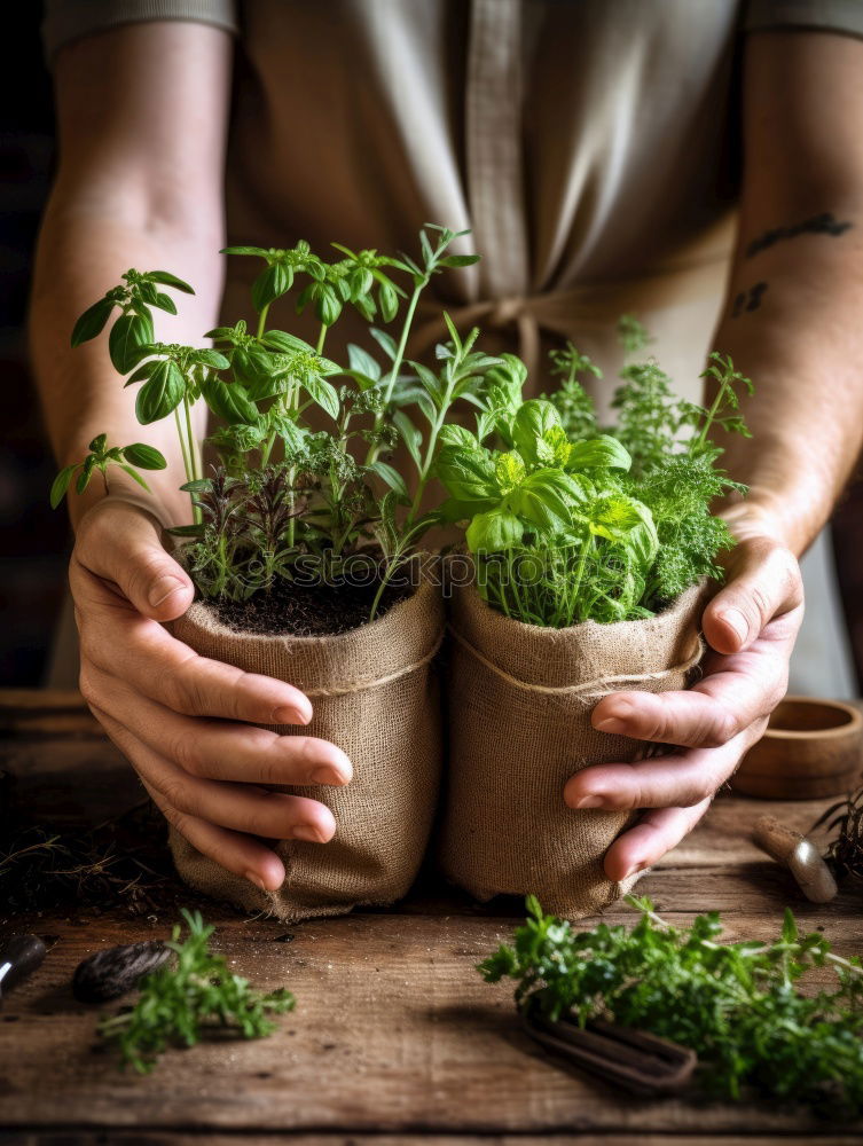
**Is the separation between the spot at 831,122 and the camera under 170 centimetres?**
yes

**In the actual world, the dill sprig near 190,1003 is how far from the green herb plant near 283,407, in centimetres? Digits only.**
30

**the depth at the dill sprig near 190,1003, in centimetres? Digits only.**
69

